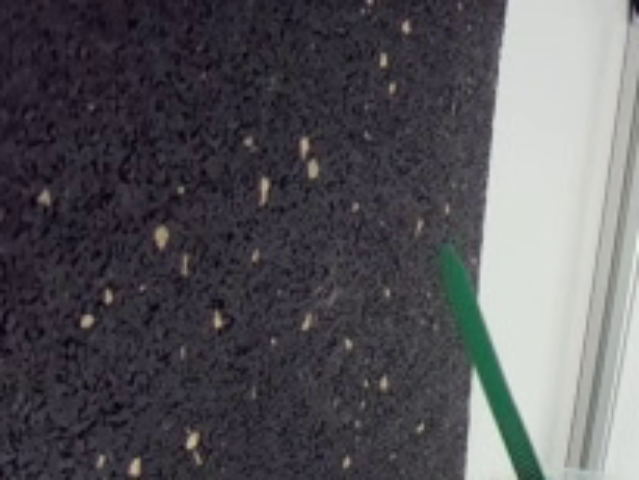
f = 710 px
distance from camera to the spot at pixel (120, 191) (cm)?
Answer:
It's 15.5 cm away.
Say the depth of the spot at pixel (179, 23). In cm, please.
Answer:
Roughly 15.8 cm.
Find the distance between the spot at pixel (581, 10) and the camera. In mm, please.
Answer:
About 453 mm.
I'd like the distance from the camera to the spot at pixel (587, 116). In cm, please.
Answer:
The depth is 52.5 cm.
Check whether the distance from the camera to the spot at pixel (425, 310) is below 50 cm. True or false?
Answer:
true
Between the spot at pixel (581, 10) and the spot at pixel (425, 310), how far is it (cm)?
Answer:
27.5 cm or so.
